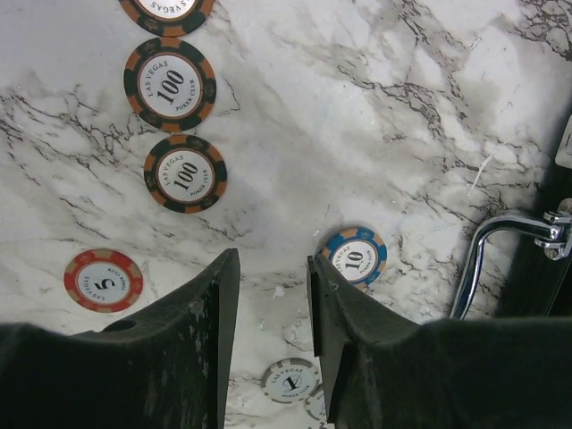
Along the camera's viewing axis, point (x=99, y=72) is 151 millimeters out.
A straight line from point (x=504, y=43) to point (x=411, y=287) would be 145 millimeters long.
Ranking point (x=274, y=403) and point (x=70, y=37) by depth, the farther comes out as point (x=274, y=403).
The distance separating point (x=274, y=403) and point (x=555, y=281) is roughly 195 millimeters.
